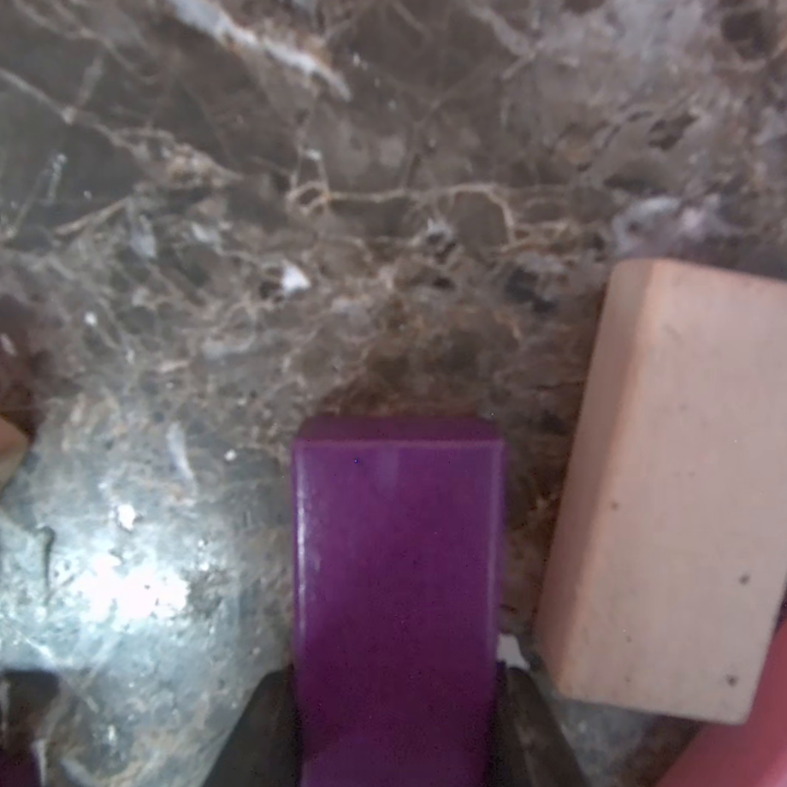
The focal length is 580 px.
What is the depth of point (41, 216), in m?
0.085
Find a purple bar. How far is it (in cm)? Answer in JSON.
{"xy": [396, 483], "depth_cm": 7.7}
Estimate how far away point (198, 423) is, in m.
0.091
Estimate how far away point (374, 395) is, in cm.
9.0
